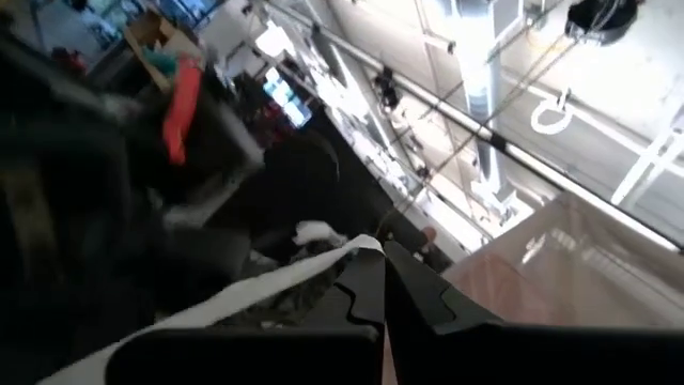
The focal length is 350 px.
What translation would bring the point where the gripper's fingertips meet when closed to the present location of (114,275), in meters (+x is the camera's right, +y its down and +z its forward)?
(-0.111, 0.017, 0.041)

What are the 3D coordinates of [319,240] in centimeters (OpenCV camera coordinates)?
(-19.2, 34.0, 257.0)

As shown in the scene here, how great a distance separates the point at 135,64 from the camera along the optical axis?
2848mm

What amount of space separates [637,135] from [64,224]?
2.957 meters

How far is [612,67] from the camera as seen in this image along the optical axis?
2042mm

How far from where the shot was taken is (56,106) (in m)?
0.207

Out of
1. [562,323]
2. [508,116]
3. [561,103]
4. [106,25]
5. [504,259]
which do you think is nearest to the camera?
[562,323]

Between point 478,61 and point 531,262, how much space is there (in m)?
2.090

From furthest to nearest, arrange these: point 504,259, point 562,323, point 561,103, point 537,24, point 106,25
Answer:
point 106,25, point 561,103, point 537,24, point 504,259, point 562,323

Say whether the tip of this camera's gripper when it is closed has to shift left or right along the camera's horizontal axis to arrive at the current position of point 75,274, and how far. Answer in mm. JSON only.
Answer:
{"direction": "left", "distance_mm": 120}

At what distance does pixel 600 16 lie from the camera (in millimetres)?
1644

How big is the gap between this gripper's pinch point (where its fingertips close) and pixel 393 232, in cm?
241.0

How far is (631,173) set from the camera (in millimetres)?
2464

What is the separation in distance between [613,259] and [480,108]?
2.427 m

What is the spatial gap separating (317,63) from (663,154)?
3.923 metres

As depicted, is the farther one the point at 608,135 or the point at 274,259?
the point at 274,259

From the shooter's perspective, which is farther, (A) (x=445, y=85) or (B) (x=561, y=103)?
(A) (x=445, y=85)

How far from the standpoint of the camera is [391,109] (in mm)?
4849

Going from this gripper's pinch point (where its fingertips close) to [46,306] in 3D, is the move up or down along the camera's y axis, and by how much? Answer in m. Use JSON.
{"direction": "down", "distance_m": 0.025}

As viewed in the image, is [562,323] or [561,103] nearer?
[562,323]

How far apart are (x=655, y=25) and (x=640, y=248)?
5.210 ft

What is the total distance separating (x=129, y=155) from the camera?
0.692ft

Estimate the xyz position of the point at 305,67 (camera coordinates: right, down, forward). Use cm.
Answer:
(-56.2, -177.4, 486.8)

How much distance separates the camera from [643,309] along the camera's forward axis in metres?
0.721

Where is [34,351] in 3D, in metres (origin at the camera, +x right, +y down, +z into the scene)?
(-0.120, 0.061, 0.133)

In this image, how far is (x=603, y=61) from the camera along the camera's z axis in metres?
2.064

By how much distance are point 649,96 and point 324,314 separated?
105.79 inches
